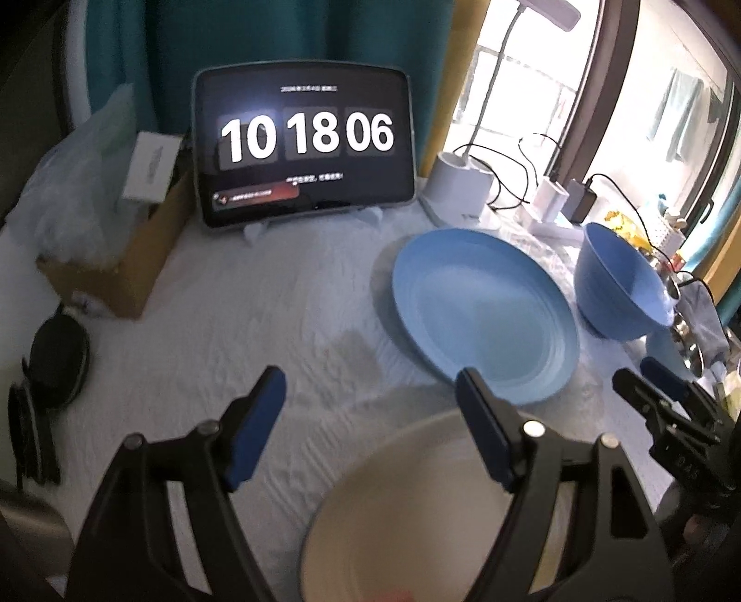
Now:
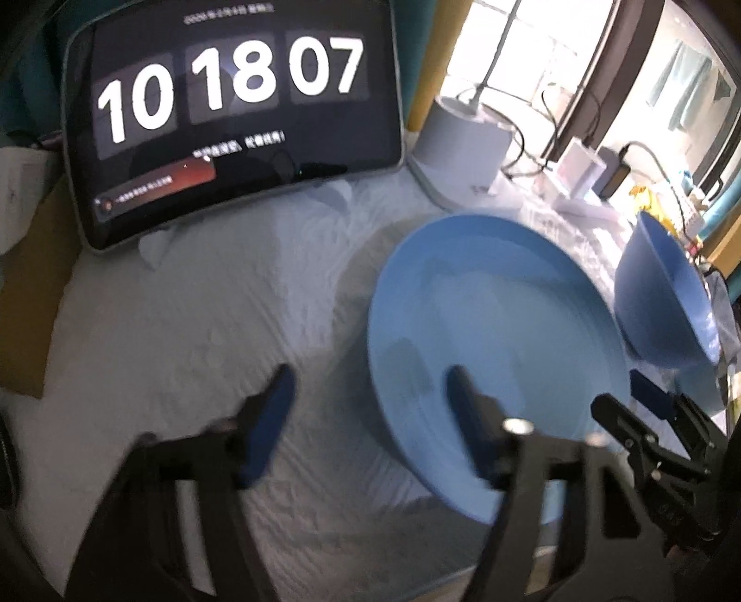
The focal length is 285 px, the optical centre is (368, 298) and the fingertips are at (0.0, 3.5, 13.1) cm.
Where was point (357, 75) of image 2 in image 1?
[387, 139]
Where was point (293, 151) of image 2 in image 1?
[346, 186]
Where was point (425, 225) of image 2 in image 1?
[424, 233]
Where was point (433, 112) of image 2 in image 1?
[436, 163]
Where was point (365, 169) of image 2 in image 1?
[391, 201]
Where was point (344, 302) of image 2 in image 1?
[375, 276]
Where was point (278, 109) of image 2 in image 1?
[339, 158]
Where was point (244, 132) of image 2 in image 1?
[318, 170]
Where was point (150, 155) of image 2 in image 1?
[257, 174]
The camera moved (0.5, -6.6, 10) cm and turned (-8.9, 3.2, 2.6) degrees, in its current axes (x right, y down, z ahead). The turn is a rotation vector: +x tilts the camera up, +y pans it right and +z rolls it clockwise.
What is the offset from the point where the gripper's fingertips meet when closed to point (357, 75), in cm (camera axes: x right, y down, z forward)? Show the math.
In image 1: (387, 139)
Lens distortion: too large to triangulate
Depth ≈ 15.7 cm
Right of the camera ≈ -0.7 cm
Down from the camera ≈ -16.0 cm
From the fingertips = (right, down, depth) - fingertips = (-0.7, -16.0, 15.7) - (0.0, 3.5, 13.1) = (-0.7, -19.5, 2.6) cm
Is that point where the fingertips would close? no
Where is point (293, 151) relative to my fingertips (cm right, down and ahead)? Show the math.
In image 1: (346, 186)
Lens distortion: too large to triangulate
Depth ≈ 16.6 cm
Right of the camera ≈ -5.0 cm
Down from the camera ≈ -9.8 cm
From the fingertips = (right, down, depth) - fingertips = (-5.0, -9.8, 16.6) - (0.0, 3.5, 13.1) = (-5.0, -13.3, 3.5) cm
Is that point where the fingertips would close? no
